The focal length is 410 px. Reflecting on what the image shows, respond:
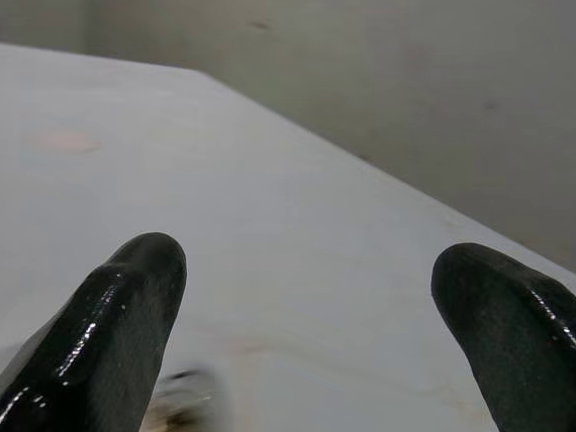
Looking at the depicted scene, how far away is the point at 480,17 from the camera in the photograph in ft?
2.62

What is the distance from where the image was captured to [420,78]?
32.12 inches

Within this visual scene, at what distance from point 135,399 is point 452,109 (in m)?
0.85

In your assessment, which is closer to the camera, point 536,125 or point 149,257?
point 149,257

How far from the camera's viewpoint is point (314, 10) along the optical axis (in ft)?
2.96

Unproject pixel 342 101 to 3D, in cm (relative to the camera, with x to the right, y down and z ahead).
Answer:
(11.8, -24.7, 89.4)

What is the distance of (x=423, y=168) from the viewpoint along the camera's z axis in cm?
83.5

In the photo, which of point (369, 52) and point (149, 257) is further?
point (369, 52)

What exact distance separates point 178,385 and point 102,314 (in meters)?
0.13

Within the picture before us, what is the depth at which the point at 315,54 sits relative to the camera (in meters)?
0.92

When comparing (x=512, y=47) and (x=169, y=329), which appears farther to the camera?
(x=512, y=47)

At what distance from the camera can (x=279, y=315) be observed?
23.9cm

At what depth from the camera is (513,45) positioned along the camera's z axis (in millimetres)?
809

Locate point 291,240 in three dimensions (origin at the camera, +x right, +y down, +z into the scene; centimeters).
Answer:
(0.3, 1.9, 32.3)

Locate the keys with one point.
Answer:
[183, 424]

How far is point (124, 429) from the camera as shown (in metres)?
0.07

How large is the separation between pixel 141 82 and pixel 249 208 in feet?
1.56
